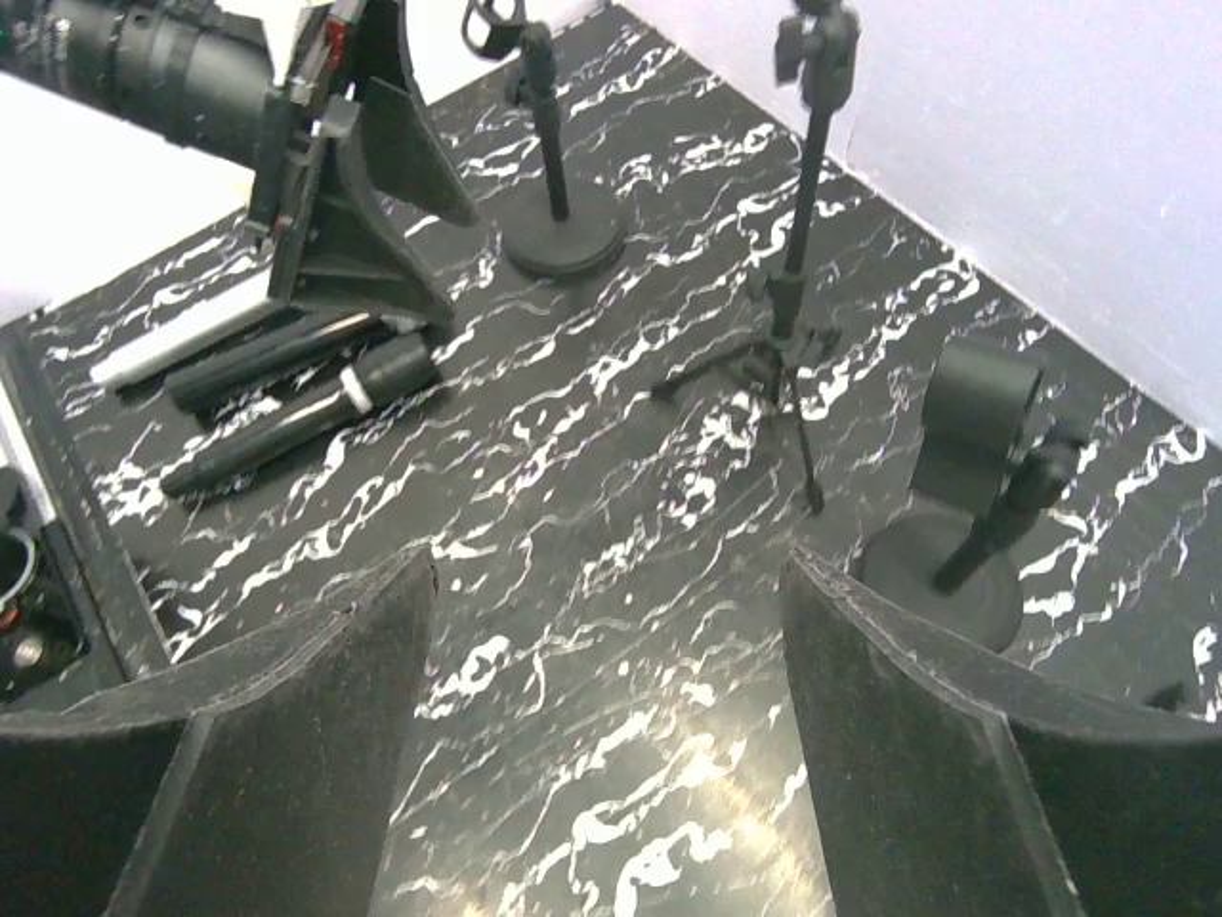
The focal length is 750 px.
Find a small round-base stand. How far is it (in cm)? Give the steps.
Location: (545, 247)
Edge pixels: (501, 232), (623, 227)
Size in the image = sqrt((623 - 501)^2 + (232 - 227)^2) = 122 px
Real size: about 11.1 cm
Distance = focal length * real size / size in the image = 750 * 11.1 / 122 = 68.2 cm
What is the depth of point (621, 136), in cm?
74.7
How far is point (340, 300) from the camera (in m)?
0.354
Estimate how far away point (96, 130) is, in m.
0.670
